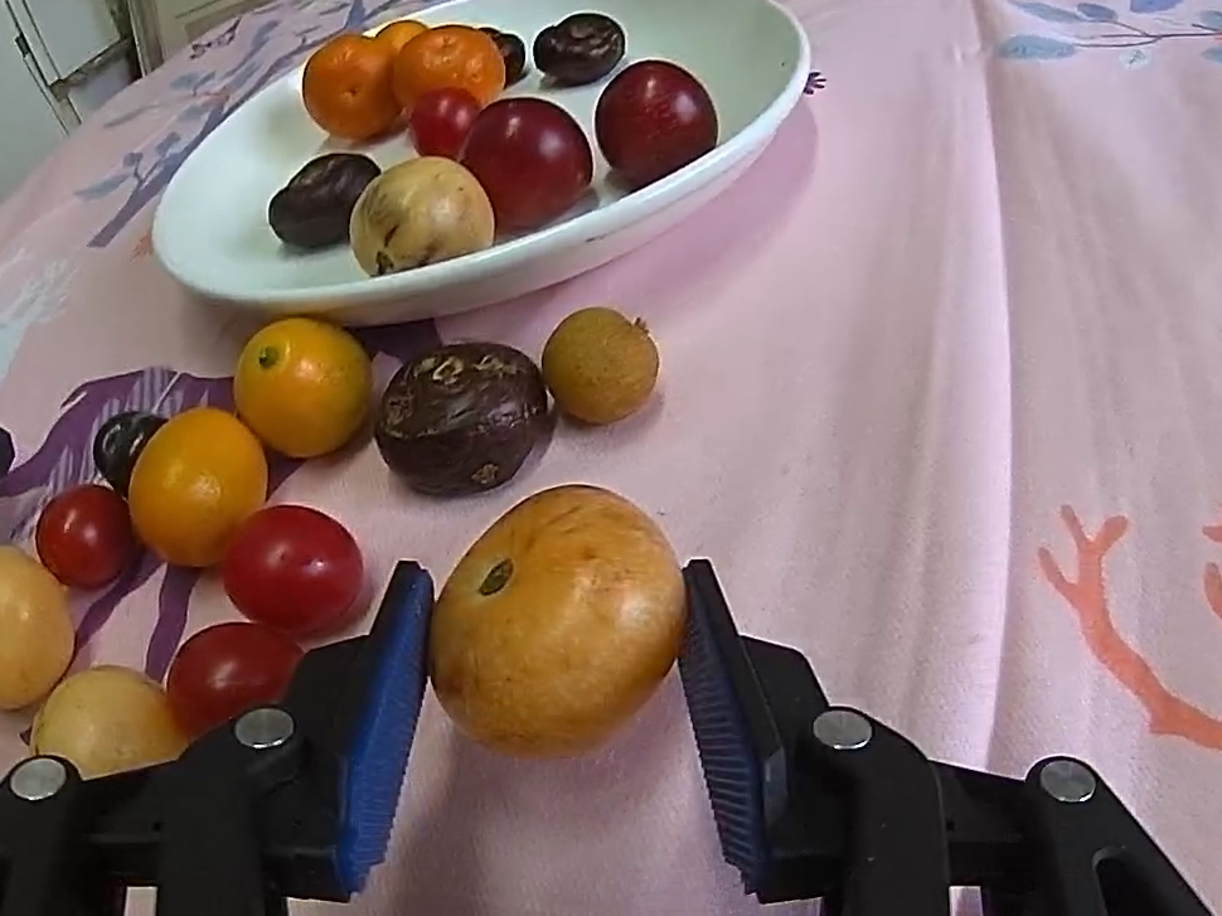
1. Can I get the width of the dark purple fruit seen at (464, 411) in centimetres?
4.0 cm.
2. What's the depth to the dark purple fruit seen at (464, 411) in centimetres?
17.2 cm.
